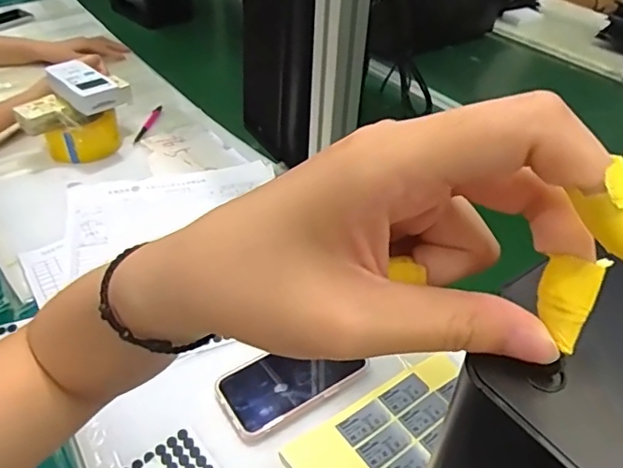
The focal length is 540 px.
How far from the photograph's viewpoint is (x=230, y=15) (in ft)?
4.499

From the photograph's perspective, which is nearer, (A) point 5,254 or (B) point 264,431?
(B) point 264,431

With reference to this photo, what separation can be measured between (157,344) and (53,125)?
2.273ft

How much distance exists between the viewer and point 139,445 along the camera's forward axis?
0.494 metres

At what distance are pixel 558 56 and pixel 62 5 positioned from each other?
1.254 m

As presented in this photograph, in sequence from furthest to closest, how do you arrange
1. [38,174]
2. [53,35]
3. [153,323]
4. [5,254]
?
[53,35] → [38,174] → [5,254] → [153,323]

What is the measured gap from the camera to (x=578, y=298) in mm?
144

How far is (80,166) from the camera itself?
0.834 metres

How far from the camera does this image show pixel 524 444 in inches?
14.50

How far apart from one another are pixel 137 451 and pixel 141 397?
6.0 cm

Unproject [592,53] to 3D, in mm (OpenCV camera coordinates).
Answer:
(663, -425, 1270)

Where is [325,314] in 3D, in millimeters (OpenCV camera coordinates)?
(4, 22, 144)

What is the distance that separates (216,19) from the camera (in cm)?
139.4

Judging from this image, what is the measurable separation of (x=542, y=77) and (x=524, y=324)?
133.2cm

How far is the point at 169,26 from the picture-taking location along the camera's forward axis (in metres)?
1.429

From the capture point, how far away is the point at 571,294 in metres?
0.144

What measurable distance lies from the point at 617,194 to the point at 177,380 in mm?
499

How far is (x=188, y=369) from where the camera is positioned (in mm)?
558

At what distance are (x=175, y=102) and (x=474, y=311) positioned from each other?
0.931 metres

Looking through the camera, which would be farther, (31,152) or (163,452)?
(31,152)

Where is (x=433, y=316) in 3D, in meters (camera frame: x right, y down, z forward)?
(0.033, 0.022, 0.146)

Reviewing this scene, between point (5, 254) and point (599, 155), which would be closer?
point (599, 155)

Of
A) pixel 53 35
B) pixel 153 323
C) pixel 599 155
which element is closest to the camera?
pixel 599 155
